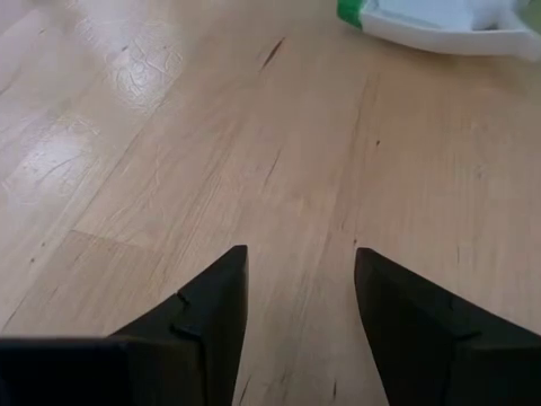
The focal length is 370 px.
1. how far is it pixel column 520, row 210 to pixel column 264, row 73
I need it in centimeters. A rough figure will do. Tell me briefly.
Approximately 12 centimeters.
2. Say the depth of pixel column 326, row 175. I need it in centimeters. A rough figure will do. Tell me briefly.
Maybe 14 centimeters.
3. How far is pixel column 198, row 245 from me, looking through this camera? I need it in centimeters. A rough figure will do. Answer in a sentence.
Its depth is about 13 centimeters.
4. How long would a straight line from pixel column 64, row 121 to pixel column 198, row 245 be? I need it in centimeters. A rough figure will do. Answer in a sentence.
That's roughly 10 centimeters.
5. whether pixel column 264, row 73 is farther from the viewer than pixel column 379, row 199
Return a boolean.
True
6. Tell me whether pixel column 64, row 121 is closer to the camera than pixel column 520, row 210. Return a boolean.
False
